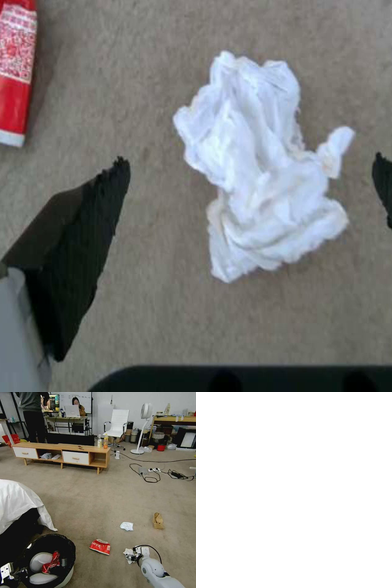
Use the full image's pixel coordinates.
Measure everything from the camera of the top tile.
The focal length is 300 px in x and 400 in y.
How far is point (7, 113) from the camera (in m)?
0.193
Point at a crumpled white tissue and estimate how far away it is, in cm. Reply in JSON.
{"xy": [263, 165], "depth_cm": 17.4}
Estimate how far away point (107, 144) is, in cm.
19.8
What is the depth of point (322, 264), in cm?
18.2
